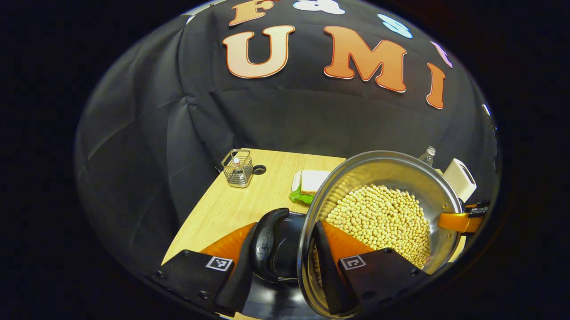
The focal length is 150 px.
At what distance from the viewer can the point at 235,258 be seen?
66mm

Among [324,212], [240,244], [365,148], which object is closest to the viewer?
[240,244]

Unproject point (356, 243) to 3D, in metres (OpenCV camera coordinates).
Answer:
(0.055, 0.071, 0.080)

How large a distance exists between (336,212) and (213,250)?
0.15 meters

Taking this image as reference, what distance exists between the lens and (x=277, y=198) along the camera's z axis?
42.0 centimetres

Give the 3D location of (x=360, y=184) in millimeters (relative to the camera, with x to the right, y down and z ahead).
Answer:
(116, 40, 190)

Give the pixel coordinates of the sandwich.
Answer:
[309, 184]

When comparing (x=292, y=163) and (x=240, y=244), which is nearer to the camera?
(x=240, y=244)

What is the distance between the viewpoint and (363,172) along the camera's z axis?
17.7cm

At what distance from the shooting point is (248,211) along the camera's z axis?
37.7 centimetres

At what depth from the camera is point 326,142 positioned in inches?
23.32

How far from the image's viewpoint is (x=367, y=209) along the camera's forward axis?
16.6 centimetres

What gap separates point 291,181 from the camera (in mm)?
487

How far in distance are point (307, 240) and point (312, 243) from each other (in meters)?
0.01

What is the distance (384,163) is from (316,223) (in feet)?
0.46

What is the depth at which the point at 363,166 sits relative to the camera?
0.17 meters

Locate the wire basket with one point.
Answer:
(238, 169)

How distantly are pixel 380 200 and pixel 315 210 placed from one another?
0.434 ft

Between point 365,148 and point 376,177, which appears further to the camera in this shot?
point 365,148
